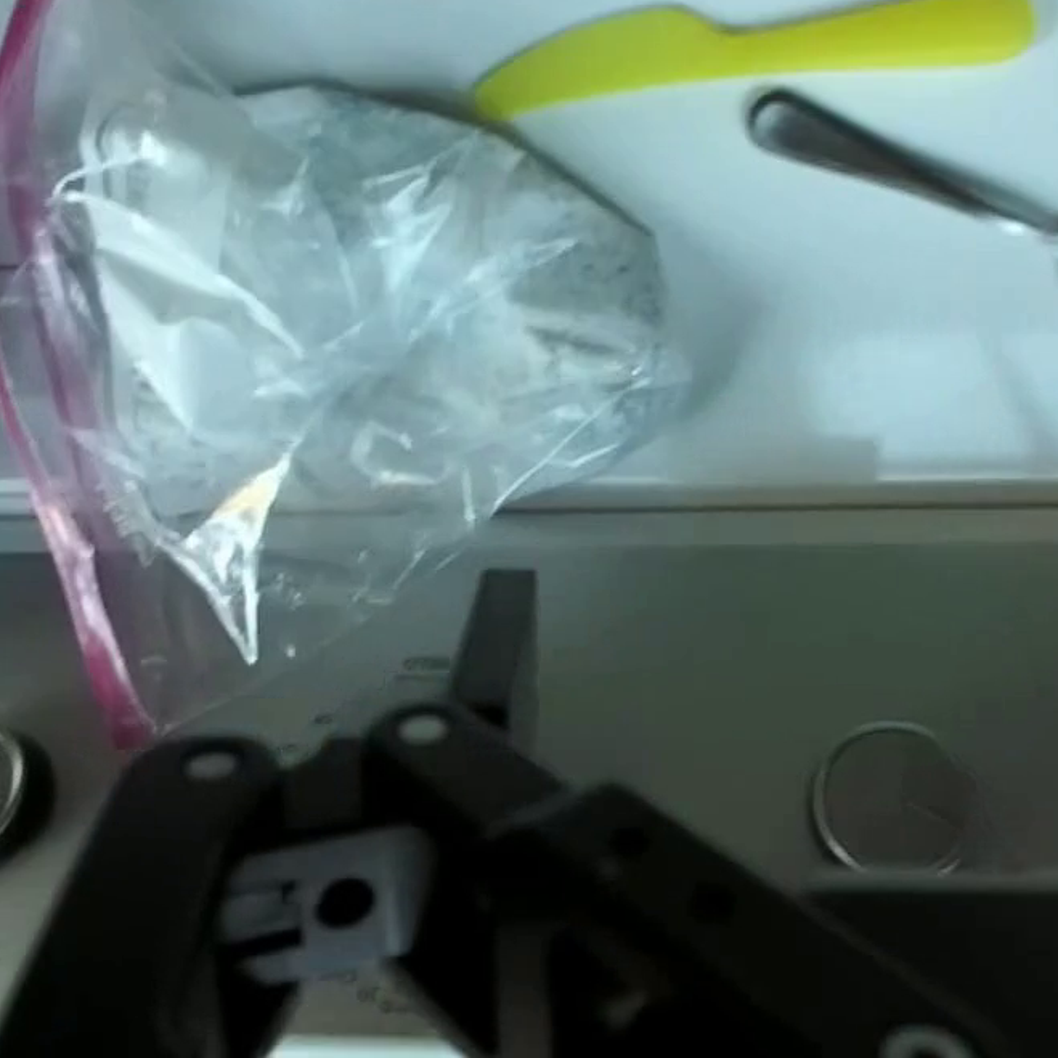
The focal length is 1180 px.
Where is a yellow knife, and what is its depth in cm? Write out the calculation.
Pixel: (962, 24)
Edge pixels: (487, 74), (1031, 10)
Apparent size = sqrt((1031 - 487)**2 + (74 - 10)**2) = 548 px
True size ~ 16.6 cm
Distance from the camera = focal length * true size / apparent size = 1180 * 16.6 / 548 = 35.7 cm
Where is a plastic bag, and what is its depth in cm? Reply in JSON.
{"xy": [320, 317], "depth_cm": 36.1}
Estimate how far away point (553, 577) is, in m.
0.42
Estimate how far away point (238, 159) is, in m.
0.34
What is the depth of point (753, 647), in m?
0.40
